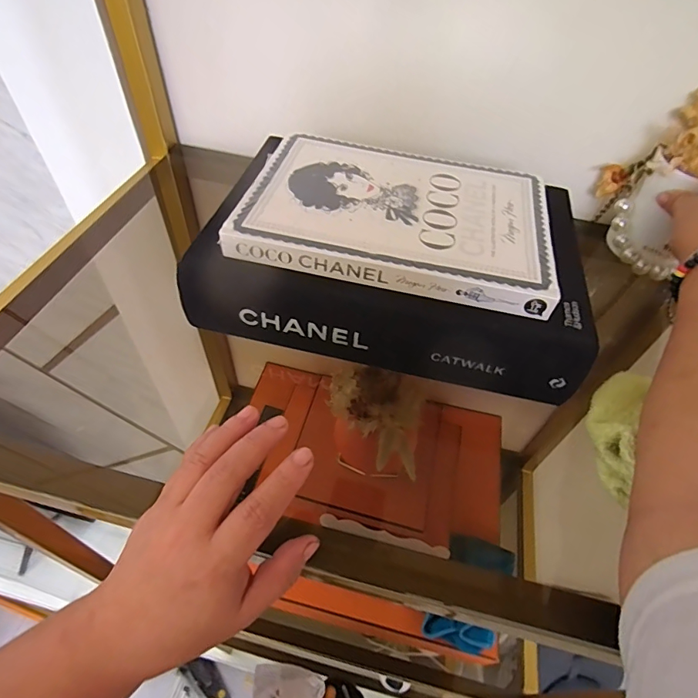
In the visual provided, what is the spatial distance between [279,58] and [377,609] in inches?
27.91

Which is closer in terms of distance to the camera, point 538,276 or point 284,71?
point 538,276

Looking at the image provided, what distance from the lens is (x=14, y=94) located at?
19.43 inches

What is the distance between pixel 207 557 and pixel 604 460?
24.5 centimetres

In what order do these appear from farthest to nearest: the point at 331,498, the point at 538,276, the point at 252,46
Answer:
the point at 331,498
the point at 252,46
the point at 538,276

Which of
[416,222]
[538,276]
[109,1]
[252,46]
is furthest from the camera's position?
[252,46]

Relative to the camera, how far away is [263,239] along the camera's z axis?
11.25 inches

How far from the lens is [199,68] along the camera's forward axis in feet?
1.558

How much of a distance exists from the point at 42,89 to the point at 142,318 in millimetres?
386

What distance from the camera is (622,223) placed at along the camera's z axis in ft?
1.359

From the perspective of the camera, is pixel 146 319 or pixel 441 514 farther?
pixel 146 319

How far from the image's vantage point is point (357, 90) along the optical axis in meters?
0.531

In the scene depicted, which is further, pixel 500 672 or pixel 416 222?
pixel 500 672

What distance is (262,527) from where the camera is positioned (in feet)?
0.674

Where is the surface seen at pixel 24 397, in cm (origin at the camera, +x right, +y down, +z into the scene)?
(-97.8, 14.7, 129.7)

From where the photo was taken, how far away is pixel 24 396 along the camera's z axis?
4.254ft

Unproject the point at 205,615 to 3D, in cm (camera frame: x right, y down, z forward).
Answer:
(-6.8, 12.5, 20.2)

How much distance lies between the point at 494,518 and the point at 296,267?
557 millimetres

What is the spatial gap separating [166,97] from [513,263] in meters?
0.428

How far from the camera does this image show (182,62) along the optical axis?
0.463m

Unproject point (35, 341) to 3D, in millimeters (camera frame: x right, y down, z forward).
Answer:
(-729, -17, 1001)

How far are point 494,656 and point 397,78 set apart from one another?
743 mm

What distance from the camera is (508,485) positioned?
33.93 inches
